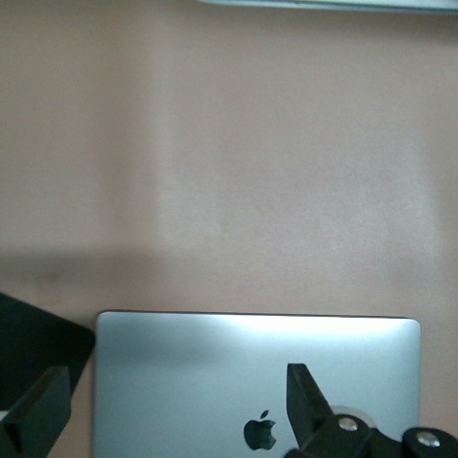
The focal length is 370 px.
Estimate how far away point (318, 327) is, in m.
0.347
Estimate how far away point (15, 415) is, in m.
0.115
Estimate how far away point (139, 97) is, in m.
0.353
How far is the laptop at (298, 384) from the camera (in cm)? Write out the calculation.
True size ≈ 30.5 cm
Edges: (95, 384), (419, 384)
Apparent size = 419 − 95 = 324 px
Distance = focal length × true size ÷ apparent size = 370 × 30.5 ÷ 324 = 34.8 cm
